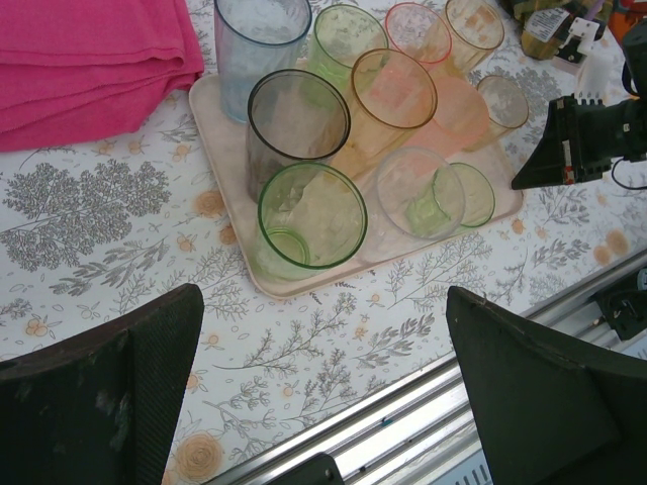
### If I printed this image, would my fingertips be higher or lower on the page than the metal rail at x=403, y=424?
higher

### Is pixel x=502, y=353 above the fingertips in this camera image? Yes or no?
no

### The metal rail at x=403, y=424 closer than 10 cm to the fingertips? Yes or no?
no

